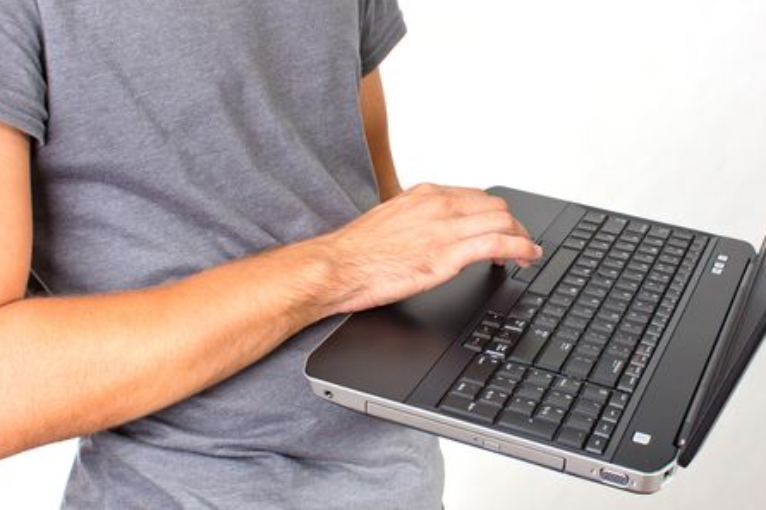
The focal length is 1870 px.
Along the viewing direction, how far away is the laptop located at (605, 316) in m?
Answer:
~1.39 m
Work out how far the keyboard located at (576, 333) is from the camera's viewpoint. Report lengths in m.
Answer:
~1.35 m
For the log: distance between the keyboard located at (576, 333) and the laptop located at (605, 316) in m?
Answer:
~0.05 m
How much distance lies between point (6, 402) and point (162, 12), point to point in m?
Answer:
~0.29 m
